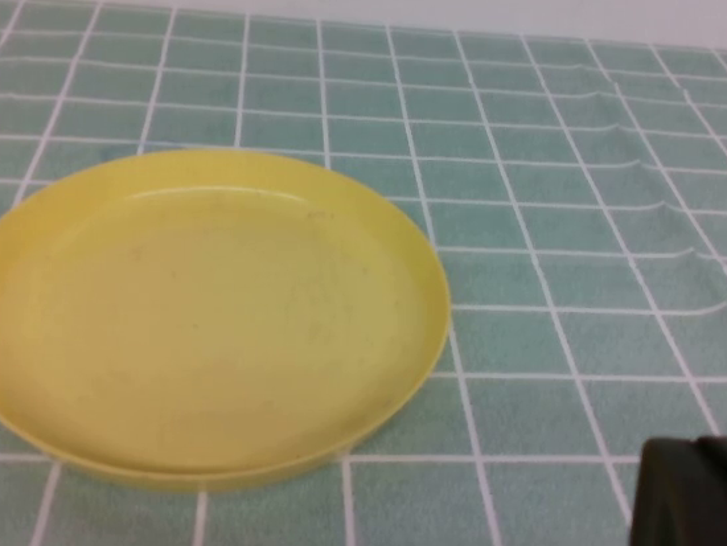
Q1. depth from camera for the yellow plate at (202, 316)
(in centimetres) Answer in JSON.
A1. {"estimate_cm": 32.5}

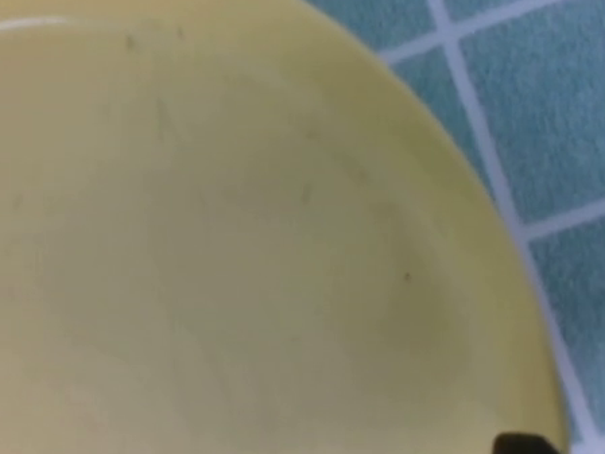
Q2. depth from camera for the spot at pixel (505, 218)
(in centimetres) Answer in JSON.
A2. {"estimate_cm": 16.6}

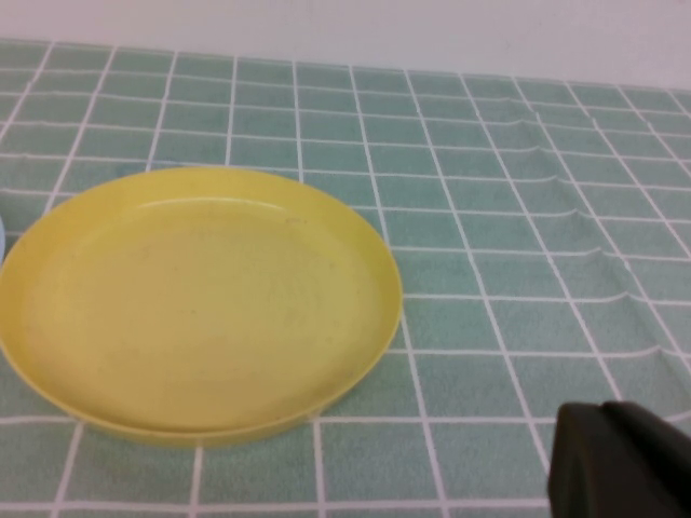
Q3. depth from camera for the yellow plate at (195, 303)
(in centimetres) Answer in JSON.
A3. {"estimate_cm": 32.4}

